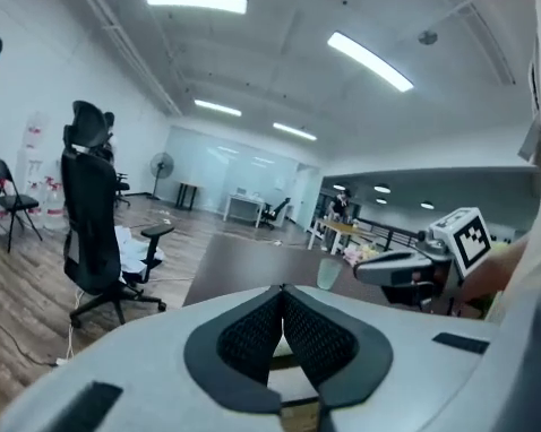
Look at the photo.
### Along the viewing direction, how far away is the surface at column 324, row 63 in m? Use a full sentence.
Seen from the camera, the surface at column 324, row 63 lies at a depth of 2.44 m.

### Which of the surface at column 137, row 72 and the surface at column 277, row 278 is the camera farther from? Use a full sentence.
Of the surface at column 137, row 72 and the surface at column 277, row 278, the more distant from the viewpoint is the surface at column 137, row 72.

### Along the viewing direction, how far away is the surface at column 122, row 196 in m? Use a full sentence.
The camera sees the surface at column 122, row 196 at a depth of 3.54 m.

